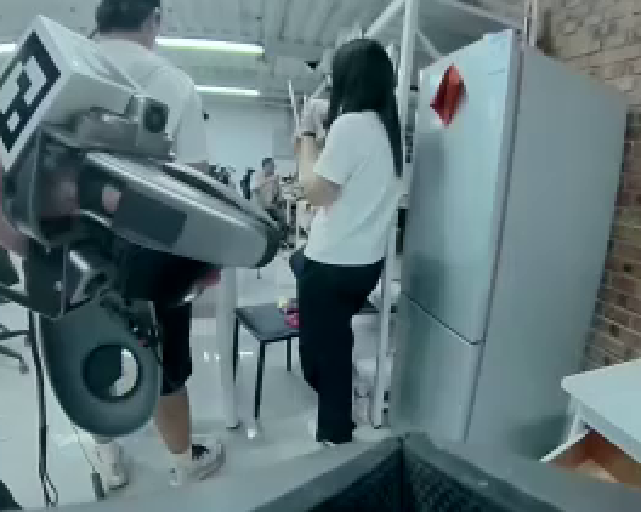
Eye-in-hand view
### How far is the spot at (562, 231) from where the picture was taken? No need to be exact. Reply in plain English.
Along the camera's viewing axis, the spot at (562, 231) is 94 centimeters out.

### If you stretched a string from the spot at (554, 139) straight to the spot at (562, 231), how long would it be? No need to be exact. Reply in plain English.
The distance of the spot at (554, 139) from the spot at (562, 231) is about 28 centimeters.

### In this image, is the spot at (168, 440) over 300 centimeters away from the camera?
No.

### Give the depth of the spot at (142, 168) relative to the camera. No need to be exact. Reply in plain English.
The range from the camera to the spot at (142, 168) is 21 centimeters.

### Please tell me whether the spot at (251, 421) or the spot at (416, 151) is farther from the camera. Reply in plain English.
Of the spot at (251, 421) and the spot at (416, 151), the more remote from the camera is the spot at (251, 421).

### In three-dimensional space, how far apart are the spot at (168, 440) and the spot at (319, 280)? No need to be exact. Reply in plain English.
Between the spot at (168, 440) and the spot at (319, 280), the distance is 74 centimeters.

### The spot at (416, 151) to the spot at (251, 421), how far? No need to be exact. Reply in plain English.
The distance of the spot at (416, 151) from the spot at (251, 421) is about 135 centimeters.

